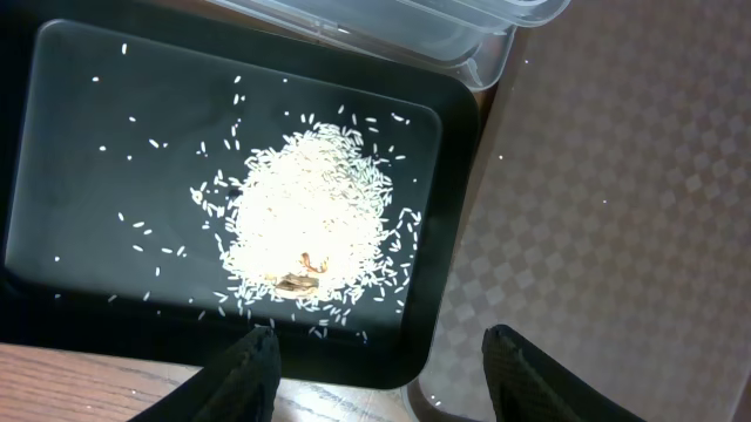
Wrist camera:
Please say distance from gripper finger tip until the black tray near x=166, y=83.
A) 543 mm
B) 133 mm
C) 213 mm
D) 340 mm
C
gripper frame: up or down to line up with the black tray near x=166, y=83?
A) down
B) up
B
